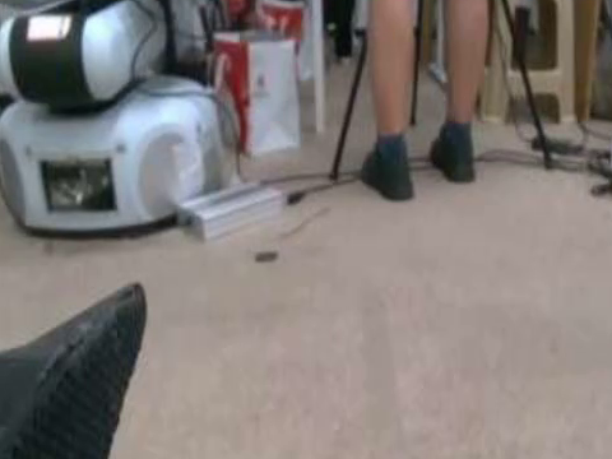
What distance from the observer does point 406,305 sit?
1.175 metres

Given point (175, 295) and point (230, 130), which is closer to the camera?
point (175, 295)

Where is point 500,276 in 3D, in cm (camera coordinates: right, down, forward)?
(40.4, 7.1, 125.9)

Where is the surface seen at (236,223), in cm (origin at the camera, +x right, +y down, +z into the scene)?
(-16.1, -0.9, 151.2)

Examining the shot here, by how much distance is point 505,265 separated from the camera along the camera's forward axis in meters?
1.292

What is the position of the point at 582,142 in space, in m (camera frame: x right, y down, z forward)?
(0.915, -0.219, 2.005)

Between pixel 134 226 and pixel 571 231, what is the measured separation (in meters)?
1.025

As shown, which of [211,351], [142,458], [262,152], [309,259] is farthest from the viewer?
[262,152]

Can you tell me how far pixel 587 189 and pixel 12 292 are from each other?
4.629 ft

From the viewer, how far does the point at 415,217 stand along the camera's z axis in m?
1.522

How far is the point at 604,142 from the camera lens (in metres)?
1.980

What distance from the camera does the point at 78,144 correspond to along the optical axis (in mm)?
1446

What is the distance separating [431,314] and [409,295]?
7.1cm

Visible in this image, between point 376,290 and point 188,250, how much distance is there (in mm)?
446

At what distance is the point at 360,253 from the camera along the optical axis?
136.8cm

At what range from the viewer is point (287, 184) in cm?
175.2

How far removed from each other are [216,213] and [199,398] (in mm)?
566

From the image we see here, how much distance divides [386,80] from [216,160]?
0.458 m

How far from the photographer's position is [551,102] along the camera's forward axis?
7.212 feet

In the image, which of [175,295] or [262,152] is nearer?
[175,295]

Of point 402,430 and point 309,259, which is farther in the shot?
point 309,259

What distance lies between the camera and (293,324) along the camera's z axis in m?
1.133

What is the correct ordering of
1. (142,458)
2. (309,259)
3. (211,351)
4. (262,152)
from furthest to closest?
(262,152), (309,259), (211,351), (142,458)
